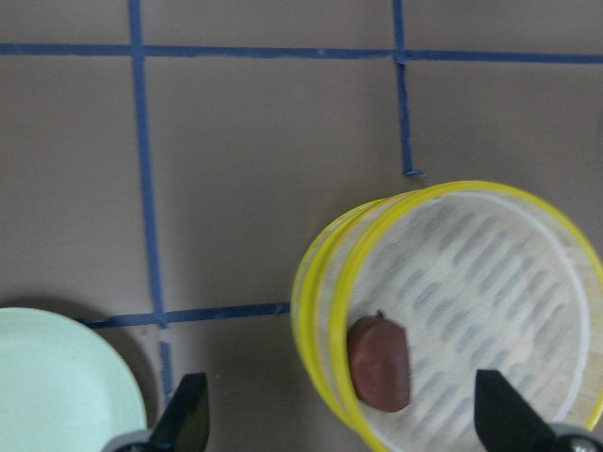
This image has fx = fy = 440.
(1) Range to pixel (381, 100)?
Solution: 43.0 centimeters
(2) What's the length of the vector from pixel (277, 156) to pixel (47, 404)?
Solution: 29.5 centimeters
(3) Looking at this photo, what's the depth of pixel (253, 288)?
Solution: 40.5 centimeters
(4) Estimate the distance from the camera to pixel (130, 397).
Solution: 36.7 centimeters
(5) Give the depth of pixel (192, 303) relative to the camera.
Solution: 39.7 centimeters
